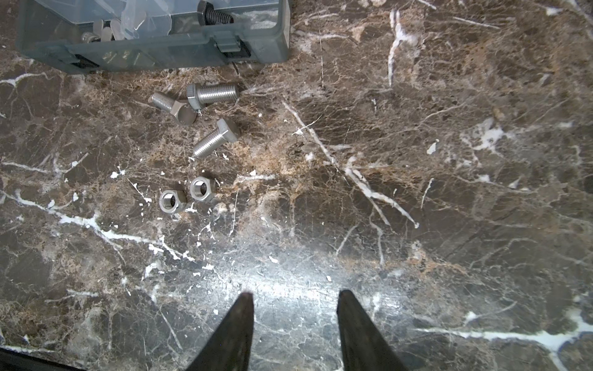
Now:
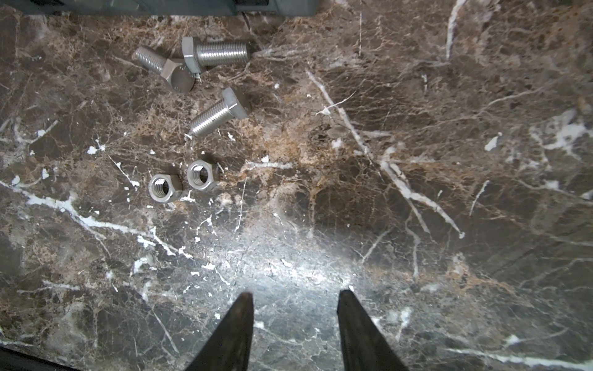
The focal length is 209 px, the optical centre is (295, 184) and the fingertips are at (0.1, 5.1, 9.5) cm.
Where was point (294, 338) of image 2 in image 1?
[282, 327]
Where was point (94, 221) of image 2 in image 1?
[113, 234]
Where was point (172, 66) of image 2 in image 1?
[178, 105]
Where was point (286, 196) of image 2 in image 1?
[271, 202]
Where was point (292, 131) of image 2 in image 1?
[274, 149]
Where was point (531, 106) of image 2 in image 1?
[459, 117]
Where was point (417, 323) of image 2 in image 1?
[387, 307]
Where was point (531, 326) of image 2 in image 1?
[485, 302]
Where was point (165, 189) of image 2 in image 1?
[172, 202]
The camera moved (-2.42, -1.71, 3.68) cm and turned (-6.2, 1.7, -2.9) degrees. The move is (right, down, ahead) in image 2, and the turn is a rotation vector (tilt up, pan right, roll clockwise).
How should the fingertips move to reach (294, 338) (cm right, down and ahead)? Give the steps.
Match in image 1: (282, 327)
Lens distortion: small
Corrected for the turn = (282, 327) rotated by (6.2, -1.7, 2.9) degrees = (271, 295)
Parallax in y = 295 - 338 = -43 px
Pixels from centre = 295 - 184 = 111 px
Depth = (focal length * move down - pixels from centre * move ahead) / parallax = (209 * (-1.71) - 111 * 3.68) / (-43) = (-357.39 - 408.48) / (-43) = -765.87 / (-43) = 17.8 cm
Right of the camera ≈ -0.1 cm
Down from the camera ≈ 12.3 cm
Offset = (right, down, depth) - fingertips = (-0.1, 12.3, 17.8) - (0.1, 5.1, 9.5) = (-0.2, 7.2, 8.3) cm
Between the fingers? no
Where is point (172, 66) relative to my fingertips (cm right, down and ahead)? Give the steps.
Match in image 1: (178, 105)
Lens distortion: small
Corrected for the turn = (178, 105) rotated by (6.2, -1.7, 2.9) degrees = (168, 70)
Parallax in x = 168 - 172 = -4 px, too small to triangulate
Estimated depth ≈ 16.4 cm
Right of the camera ≈ -9.7 cm
Down from the camera ≈ -8.6 cm
Offset = (right, down, depth) - fingertips = (-9.7, -8.6, 16.4) - (0.1, 5.1, 9.5) = (-9.8, -13.7, 6.9) cm
Between the fingers? no
